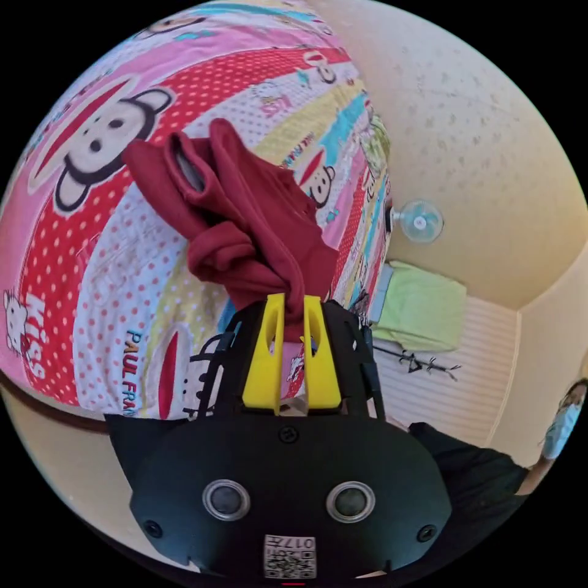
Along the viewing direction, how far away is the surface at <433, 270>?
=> 1.88 m
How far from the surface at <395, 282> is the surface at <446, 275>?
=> 0.77 m
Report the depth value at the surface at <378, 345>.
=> 2.40 m
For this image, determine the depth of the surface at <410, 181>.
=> 1.03 m
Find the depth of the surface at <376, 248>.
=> 1.10 m
